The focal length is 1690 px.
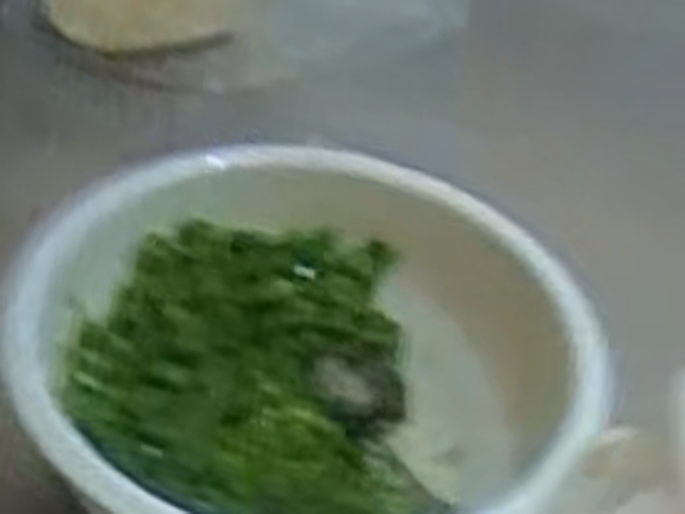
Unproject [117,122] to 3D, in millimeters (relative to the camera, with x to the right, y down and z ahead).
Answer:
(-131, -79, 982)

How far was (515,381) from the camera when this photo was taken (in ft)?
2.452

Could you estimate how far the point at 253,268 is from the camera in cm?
77.0

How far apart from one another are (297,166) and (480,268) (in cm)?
9.4

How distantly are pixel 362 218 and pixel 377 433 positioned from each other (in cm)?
9.8

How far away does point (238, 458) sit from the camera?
700 mm

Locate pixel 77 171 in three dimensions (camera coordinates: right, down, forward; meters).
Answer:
(-0.160, -0.052, 1.021)

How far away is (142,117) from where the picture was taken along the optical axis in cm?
97.0

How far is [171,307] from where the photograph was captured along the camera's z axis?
2.482 feet

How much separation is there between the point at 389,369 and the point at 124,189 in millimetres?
143

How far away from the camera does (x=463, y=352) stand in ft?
2.506

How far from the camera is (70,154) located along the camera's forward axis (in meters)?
1.017

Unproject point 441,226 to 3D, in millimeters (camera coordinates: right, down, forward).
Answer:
(44, -14, 753)

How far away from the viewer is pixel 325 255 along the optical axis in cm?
77.6

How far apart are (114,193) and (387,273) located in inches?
5.07

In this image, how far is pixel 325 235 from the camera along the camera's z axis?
2.541 ft
